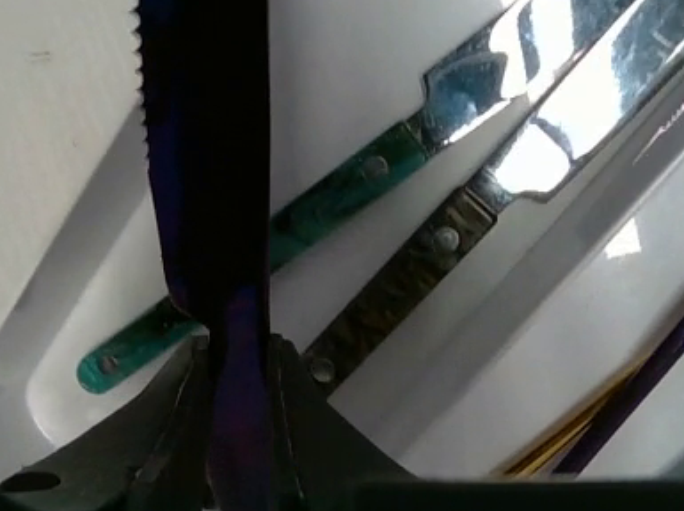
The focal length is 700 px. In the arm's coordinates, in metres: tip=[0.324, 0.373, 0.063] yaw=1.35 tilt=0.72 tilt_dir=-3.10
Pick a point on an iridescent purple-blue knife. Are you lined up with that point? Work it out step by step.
Iridescent purple-blue knife: pixel (203, 71)
Going straight down, the gripper lands at: (241, 355)
Offset right in the picture ≈ 0.001 m
Offset up in the picture ≈ 0.057 m
Picture right, in the arm's axes = (cos(yaw), sin(yaw)) = (cos(1.35), sin(1.35)) = (0.219, 0.976)
Picture up, in the arm's axes = (-sin(yaw), cos(yaw)) = (-0.976, 0.219)
Move = offset right · picture right + offset up · picture up = 0.001 · (0.219, 0.976) + 0.057 · (-0.976, 0.219) = (-0.055, 0.013) m
New position = tip + move = (0.324, 0.373) + (-0.055, 0.013) = (0.269, 0.386) m
Distance to move = √((-0.055)² + 0.013²) = 0.057 m
Lined up (within 0.02 m)? 0.057 ≥ 0.02, so no
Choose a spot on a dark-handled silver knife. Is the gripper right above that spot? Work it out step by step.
Dark-handled silver knife: pixel (411, 258)
Going straight down, the gripper lands at: (241, 355)
Offset right in the picture ≈ 0.034 m
Offset up in the picture ≈ 0.018 m
Picture right, in the arm's axes = (cos(yaw), sin(yaw)) = (cos(1.35), sin(1.35)) = (0.219, 0.976)
Picture up, in the arm's axes = (-sin(yaw), cos(yaw)) = (-0.976, 0.219)
Move = offset right · picture right + offset up · picture up = 0.034 · (0.219, 0.976) + 0.018 · (-0.976, 0.219) = (-0.010, 0.037) m
New position = tip + move = (0.324, 0.373) + (-0.010, 0.037) = (0.314, 0.410) m
Distance to move = √((-0.010)² + 0.037²) = 0.038 m
Lined up (within 0.02 m)? 0.038 ≥ 0.02, so no
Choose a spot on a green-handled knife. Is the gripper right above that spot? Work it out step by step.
Green-handled knife: pixel (288, 226)
Going straight down, the gripper lands at: (241, 355)
Offset right in the picture ≈ 0.003 m
Offset up in the picture ≈ 0.024 m
Picture right, in the arm's axes = (cos(yaw), sin(yaw)) = (cos(1.35), sin(1.35)) = (0.219, 0.976)
Picture up, in the arm's axes = (-sin(yaw), cos(yaw)) = (-0.976, 0.219)
Move = offset right · picture right + offset up · picture up = 0.003 · (0.219, 0.976) + 0.024 · (-0.976, 0.219) = (-0.023, 0.008) m
New position = tip + move = (0.324, 0.373) + (-0.023, 0.008) = (0.301, 0.381) m
Distance to move = √((-0.023)² + 0.008²) = 0.024 m
Lined up (within 0.02 m)? 0.024 ≥ 0.02, so no
